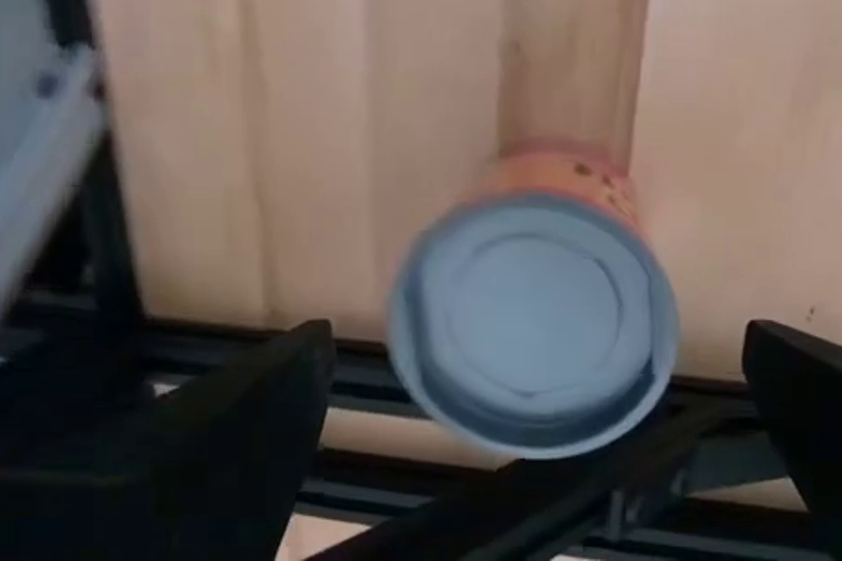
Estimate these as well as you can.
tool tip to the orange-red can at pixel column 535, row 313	0.016 m.
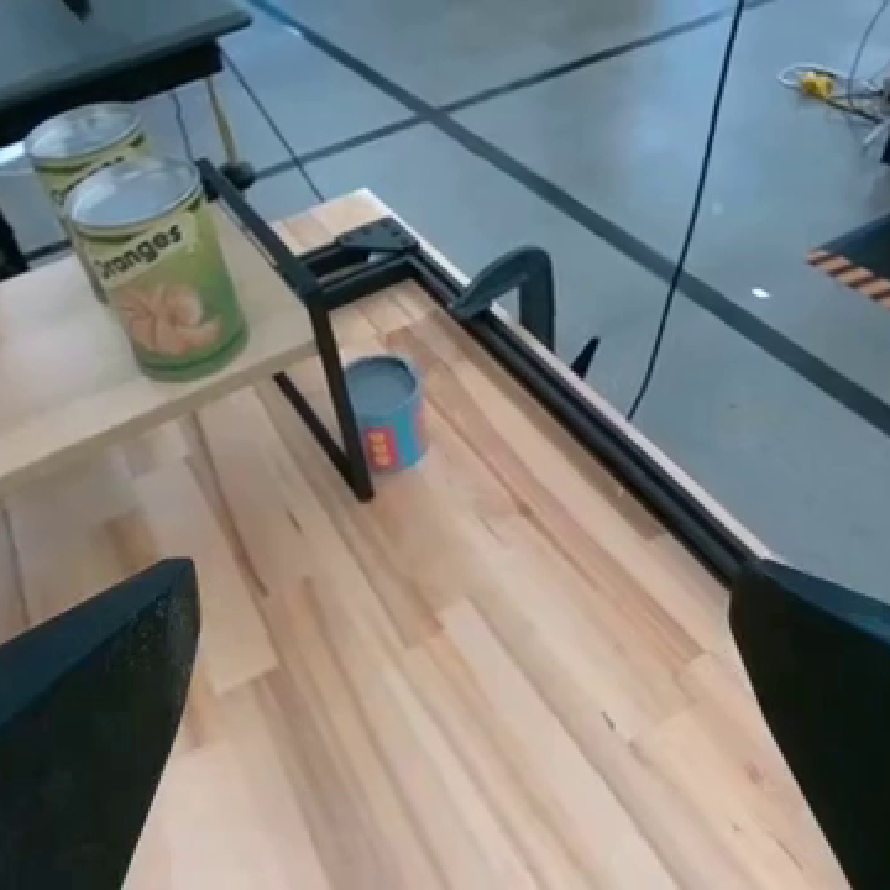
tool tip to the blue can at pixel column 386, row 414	0.435 m.
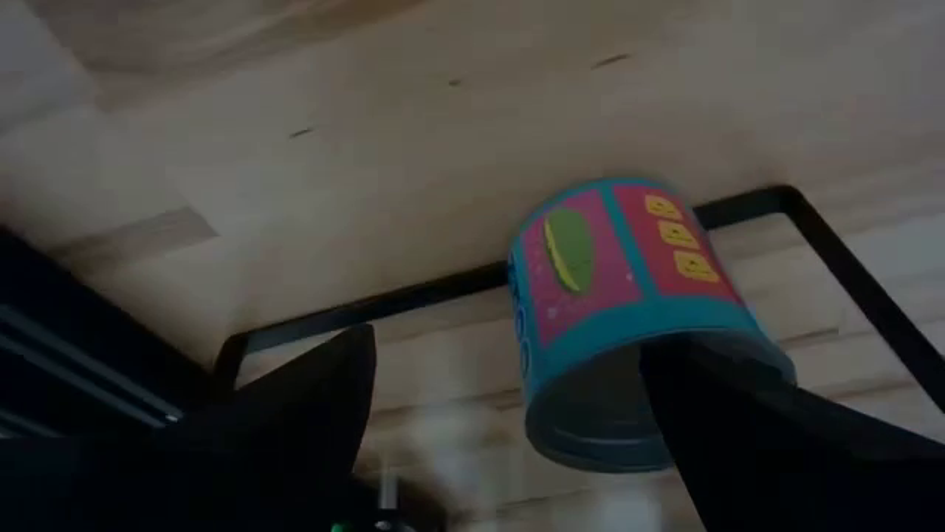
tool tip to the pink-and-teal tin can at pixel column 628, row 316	0.025 m.
